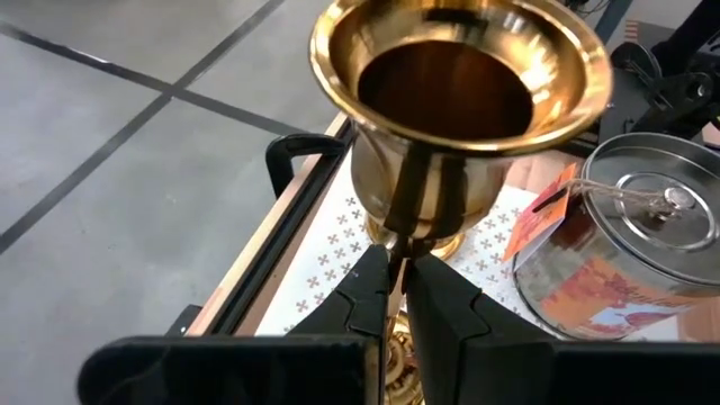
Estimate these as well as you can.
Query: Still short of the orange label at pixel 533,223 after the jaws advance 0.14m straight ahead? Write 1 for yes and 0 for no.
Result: 0
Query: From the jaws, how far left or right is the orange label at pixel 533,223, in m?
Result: 0.070 right
